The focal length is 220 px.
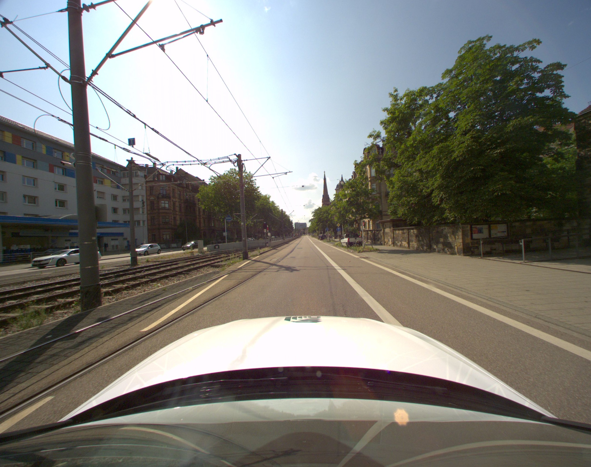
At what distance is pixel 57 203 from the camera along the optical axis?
37.3 metres

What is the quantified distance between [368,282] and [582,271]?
259 inches

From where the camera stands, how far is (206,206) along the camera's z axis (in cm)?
5856

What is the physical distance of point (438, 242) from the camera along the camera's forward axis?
13930 millimetres

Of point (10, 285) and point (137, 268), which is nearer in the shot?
point (10, 285)

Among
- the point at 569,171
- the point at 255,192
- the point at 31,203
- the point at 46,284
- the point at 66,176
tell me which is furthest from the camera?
the point at 255,192

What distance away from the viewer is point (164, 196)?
51160 millimetres

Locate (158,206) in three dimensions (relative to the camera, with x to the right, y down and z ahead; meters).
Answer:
(-32.15, -5.67, 50.50)

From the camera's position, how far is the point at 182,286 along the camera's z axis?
709cm

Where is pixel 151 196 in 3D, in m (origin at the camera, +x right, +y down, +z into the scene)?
(-34.35, -8.10, 51.16)

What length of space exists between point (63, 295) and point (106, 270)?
751cm

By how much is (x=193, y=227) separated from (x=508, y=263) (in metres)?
54.5

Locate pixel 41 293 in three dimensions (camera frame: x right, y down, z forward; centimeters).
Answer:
(-915, 213, 784)

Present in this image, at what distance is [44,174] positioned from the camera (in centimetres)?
3541

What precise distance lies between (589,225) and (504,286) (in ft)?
37.3

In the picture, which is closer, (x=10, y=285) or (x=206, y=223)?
(x=10, y=285)

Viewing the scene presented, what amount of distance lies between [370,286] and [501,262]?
668 centimetres

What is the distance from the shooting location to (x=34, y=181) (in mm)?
34349

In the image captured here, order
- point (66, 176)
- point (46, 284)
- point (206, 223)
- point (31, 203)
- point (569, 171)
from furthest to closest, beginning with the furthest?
point (206, 223) → point (66, 176) → point (31, 203) → point (569, 171) → point (46, 284)

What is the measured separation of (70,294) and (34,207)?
42595 mm

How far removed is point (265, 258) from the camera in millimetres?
15755

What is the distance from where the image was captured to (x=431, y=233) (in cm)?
1461
